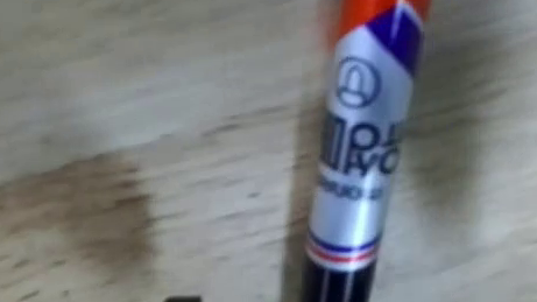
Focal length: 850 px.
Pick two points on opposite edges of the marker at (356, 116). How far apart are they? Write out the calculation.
Physical size ≈ 1.4 cm
Edges: (327, 111), (402, 125)
Apparent size = √((402 − 327)² + (125 − 111)²) = 76 px
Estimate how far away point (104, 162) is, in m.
0.169
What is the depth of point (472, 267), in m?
0.197
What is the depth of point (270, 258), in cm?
18.6
